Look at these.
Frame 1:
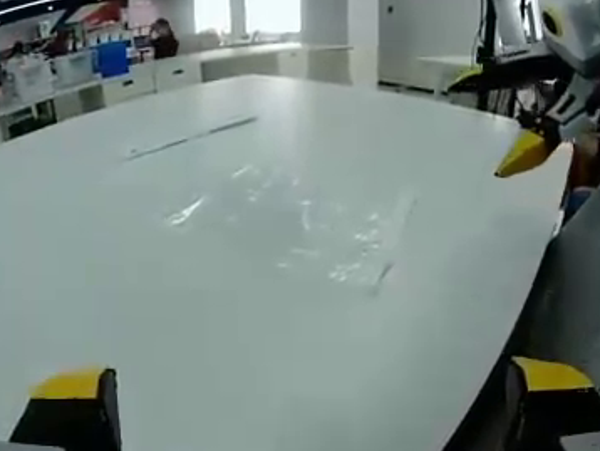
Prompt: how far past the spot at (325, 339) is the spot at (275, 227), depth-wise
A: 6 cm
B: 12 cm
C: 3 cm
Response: B

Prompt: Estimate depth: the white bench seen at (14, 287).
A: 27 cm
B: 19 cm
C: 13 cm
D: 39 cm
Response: A

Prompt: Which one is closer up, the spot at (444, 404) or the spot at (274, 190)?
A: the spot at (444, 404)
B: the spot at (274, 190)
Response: A

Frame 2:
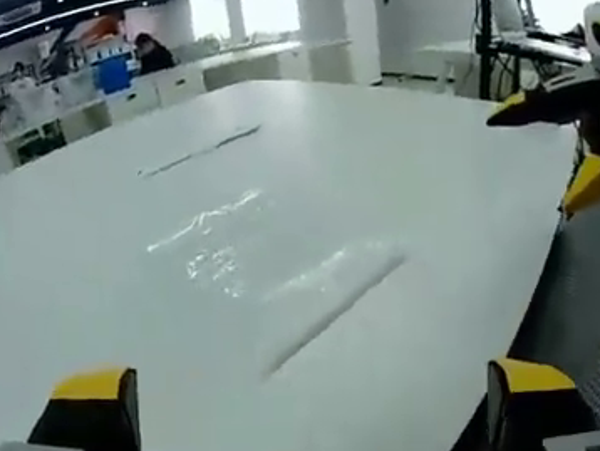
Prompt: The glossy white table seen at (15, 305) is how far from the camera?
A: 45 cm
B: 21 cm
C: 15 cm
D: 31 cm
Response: D

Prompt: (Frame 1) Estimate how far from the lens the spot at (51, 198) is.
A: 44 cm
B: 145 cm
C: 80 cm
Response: A

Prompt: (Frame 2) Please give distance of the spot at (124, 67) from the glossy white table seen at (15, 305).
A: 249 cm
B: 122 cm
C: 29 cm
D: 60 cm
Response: A

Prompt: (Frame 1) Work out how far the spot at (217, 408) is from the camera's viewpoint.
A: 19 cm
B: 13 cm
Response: A

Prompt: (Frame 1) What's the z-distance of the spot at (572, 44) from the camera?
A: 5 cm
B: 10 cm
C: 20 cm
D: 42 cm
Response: C

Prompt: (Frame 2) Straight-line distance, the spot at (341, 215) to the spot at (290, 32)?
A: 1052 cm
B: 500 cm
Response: B

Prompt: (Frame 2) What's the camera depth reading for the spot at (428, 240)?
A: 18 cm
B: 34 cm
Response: B

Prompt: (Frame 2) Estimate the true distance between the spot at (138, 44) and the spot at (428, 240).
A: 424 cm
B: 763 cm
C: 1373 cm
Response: A

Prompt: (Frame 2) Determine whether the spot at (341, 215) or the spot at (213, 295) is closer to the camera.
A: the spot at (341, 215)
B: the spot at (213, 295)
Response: B

